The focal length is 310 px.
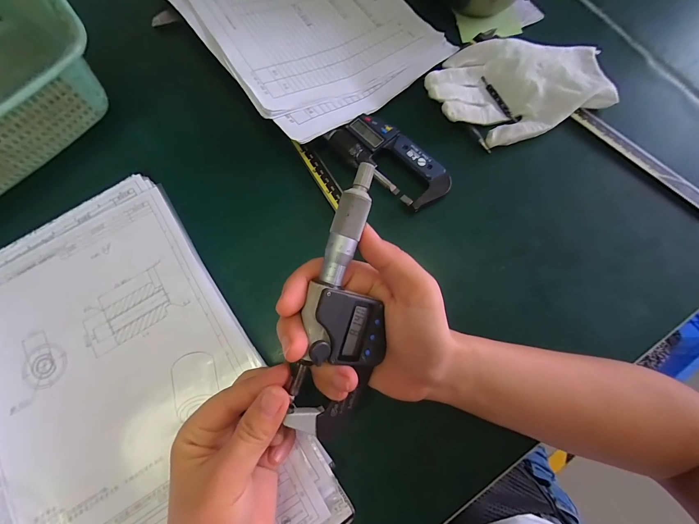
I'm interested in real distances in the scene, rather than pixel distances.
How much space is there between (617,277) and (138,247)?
0.414 m

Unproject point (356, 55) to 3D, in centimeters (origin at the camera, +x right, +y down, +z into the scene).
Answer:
(0.7, -21.5, 32.2)

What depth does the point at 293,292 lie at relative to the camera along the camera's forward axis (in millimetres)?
169

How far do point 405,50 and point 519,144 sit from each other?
0.499 ft

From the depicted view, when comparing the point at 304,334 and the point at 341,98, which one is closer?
the point at 304,334

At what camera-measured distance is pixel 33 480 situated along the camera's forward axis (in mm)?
217

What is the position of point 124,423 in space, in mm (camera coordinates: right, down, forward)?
(-166, 119, 228)

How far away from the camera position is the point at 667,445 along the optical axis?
190 millimetres

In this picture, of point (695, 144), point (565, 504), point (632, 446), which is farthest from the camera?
point (565, 504)

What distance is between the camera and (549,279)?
0.271 metres

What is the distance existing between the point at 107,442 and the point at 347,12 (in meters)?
0.457

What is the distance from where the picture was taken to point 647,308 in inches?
10.12

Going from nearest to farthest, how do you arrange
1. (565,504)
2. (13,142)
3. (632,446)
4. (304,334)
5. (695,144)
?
(304,334) < (632,446) < (13,142) < (695,144) < (565,504)

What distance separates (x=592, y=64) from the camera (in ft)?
1.007

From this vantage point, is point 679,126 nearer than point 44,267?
No

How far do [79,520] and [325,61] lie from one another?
1.407 feet

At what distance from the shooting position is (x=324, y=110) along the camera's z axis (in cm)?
29.4

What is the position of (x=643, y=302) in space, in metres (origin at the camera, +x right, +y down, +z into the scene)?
(0.247, 0.034, 0.259)

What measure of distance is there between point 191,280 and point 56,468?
158 millimetres

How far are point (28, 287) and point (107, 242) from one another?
7.0cm

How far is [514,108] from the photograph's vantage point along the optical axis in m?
0.306

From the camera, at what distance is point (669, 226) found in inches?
11.05

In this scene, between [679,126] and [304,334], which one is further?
[679,126]
